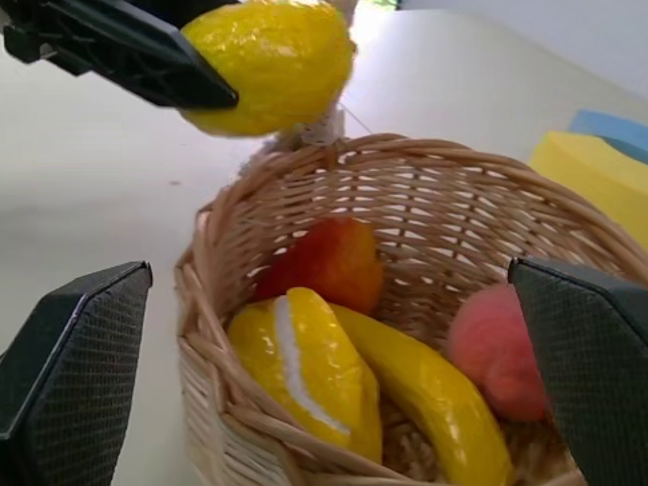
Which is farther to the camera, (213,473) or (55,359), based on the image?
(213,473)

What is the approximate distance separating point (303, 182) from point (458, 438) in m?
0.133

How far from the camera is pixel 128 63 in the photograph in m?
0.183

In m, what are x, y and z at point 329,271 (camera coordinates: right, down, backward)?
(0.002, 0.014, -0.263)

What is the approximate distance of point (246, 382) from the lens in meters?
0.146

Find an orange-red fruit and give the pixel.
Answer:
[326,265]

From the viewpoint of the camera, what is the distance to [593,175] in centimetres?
41.4

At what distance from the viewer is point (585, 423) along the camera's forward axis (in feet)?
0.263

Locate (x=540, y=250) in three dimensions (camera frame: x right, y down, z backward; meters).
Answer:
(0.104, 0.004, -0.263)

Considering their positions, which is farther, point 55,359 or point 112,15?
point 112,15

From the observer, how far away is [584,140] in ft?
1.482

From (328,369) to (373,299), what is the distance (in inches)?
3.25

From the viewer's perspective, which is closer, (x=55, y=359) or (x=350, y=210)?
(x=55, y=359)

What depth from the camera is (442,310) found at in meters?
0.299

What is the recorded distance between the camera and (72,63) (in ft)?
0.646

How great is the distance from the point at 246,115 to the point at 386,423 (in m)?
0.148

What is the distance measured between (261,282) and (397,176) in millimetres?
89

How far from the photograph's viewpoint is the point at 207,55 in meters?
0.185
